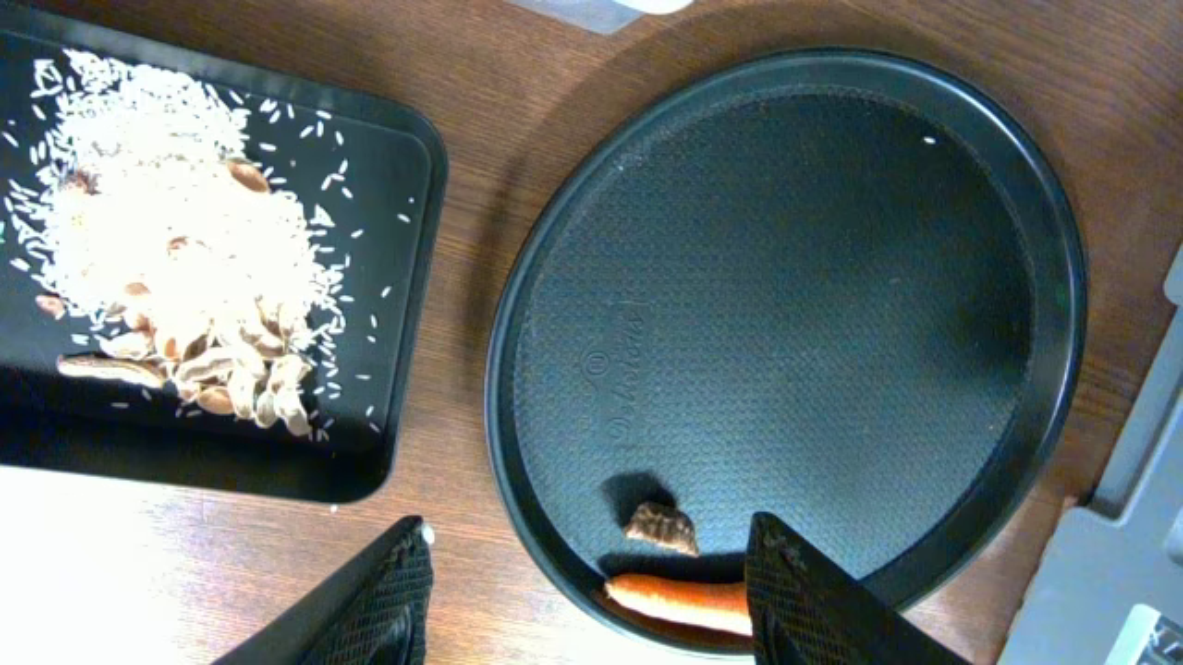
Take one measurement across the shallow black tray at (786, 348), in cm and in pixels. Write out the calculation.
Real span ≈ 35.9 cm
Opposite edges: (489, 432), (1082, 260)
Span in pixels = √((1082 − 489)² + (432 − 260)²) = 617 px
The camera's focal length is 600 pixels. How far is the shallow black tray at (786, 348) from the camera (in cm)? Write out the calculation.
Depth = focal length × real span / span in pixels = 600 × 35.9 / 617 = 34.9 cm
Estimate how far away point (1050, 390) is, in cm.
37.7
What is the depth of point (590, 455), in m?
0.344
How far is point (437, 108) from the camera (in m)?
0.286
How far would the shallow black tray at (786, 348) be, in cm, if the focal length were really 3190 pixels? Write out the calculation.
Depth = focal length × real span / span in pixels = 3190 × 35.9 / 617 = 185.6 cm
